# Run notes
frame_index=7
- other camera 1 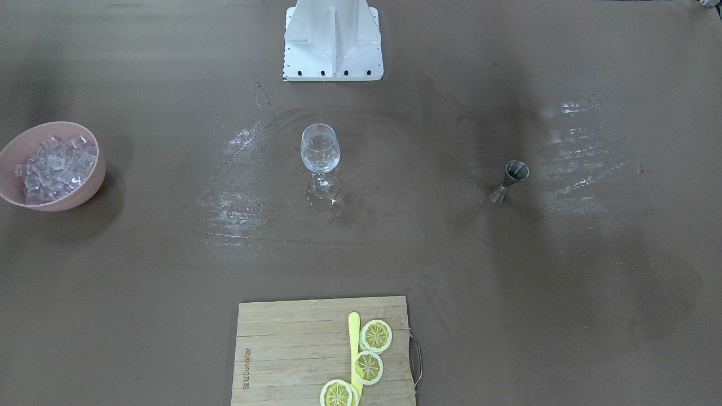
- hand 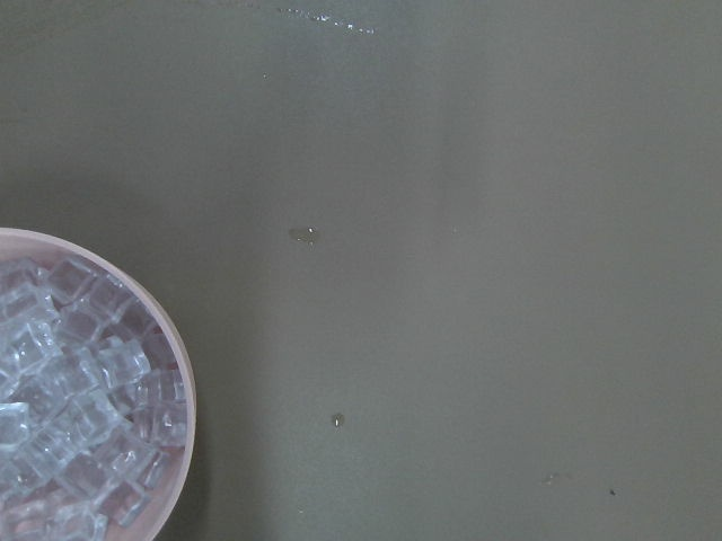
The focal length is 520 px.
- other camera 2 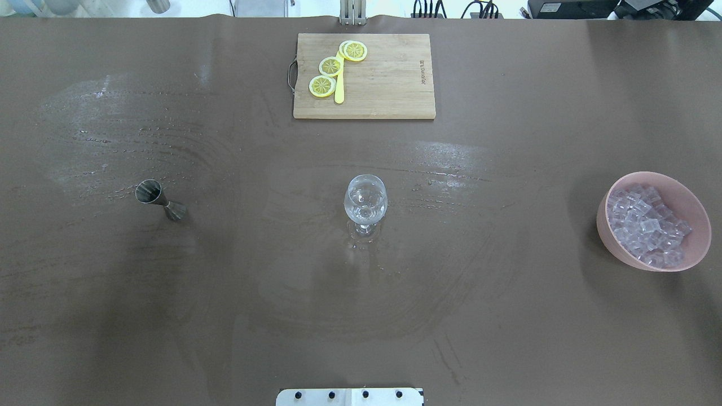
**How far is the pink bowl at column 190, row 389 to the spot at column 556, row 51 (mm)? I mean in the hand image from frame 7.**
342 mm.

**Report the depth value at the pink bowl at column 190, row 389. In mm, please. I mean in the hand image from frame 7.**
274 mm.

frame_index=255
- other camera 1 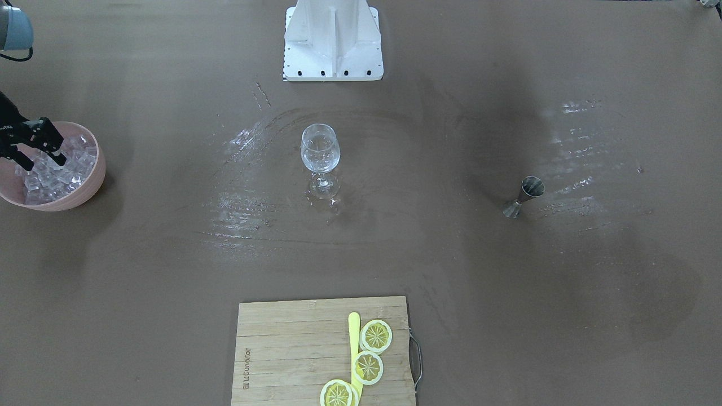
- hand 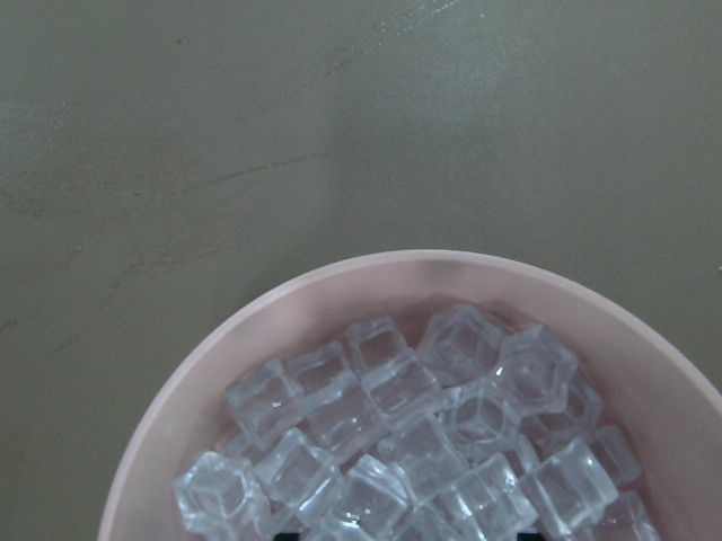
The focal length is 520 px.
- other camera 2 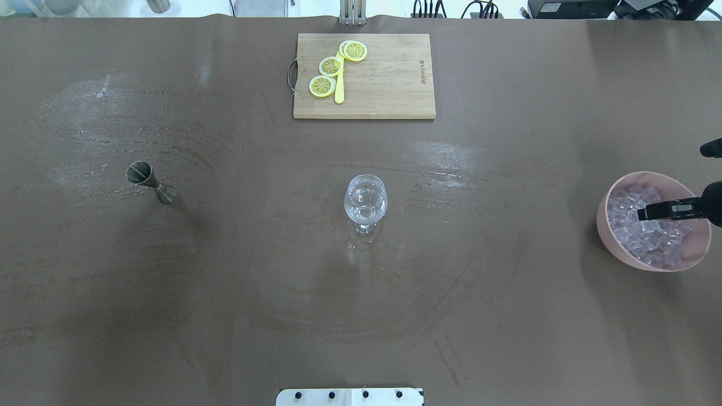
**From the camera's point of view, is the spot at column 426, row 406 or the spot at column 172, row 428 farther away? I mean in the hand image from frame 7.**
The spot at column 426, row 406.

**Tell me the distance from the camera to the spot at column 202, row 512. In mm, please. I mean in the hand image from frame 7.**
366 mm.

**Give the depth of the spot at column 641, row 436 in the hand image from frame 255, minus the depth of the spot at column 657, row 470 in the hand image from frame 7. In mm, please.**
-210 mm.

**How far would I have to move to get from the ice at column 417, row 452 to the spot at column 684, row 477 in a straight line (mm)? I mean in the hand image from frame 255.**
87 mm.

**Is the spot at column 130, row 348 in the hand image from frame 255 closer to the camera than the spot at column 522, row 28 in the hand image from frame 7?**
Yes.

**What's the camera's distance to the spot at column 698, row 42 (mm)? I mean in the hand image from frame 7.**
392 mm.

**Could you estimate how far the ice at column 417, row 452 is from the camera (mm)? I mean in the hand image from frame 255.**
186 mm.

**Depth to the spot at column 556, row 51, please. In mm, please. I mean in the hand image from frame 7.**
384 mm.

